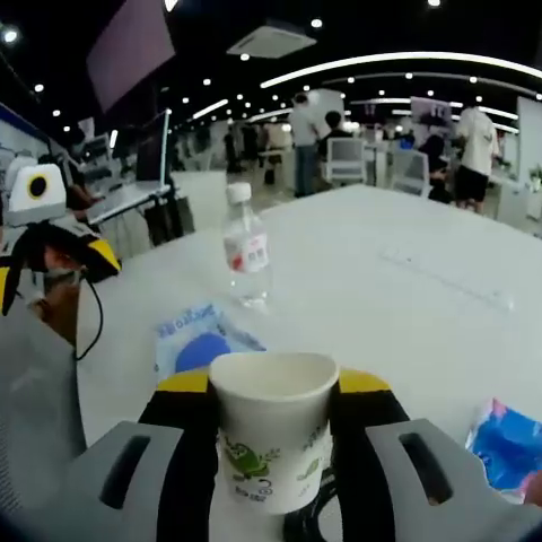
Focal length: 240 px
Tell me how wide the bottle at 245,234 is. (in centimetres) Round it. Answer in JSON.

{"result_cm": 6}

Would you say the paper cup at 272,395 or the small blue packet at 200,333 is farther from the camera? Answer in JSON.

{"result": "small blue packet"}

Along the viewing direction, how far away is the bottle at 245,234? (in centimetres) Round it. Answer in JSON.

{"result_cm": 30}

